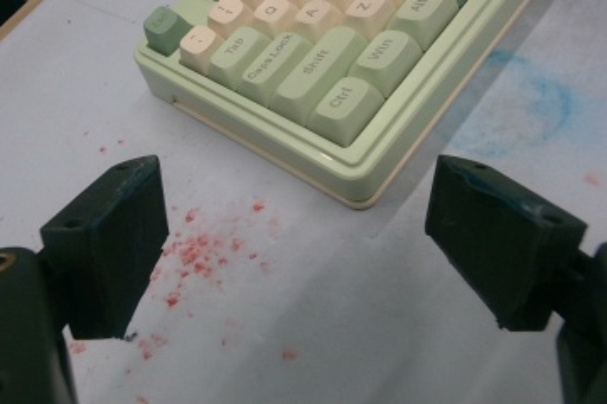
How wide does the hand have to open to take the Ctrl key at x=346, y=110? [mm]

About 22 millimetres.

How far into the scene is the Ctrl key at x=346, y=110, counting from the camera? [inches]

About 4.7 inches.

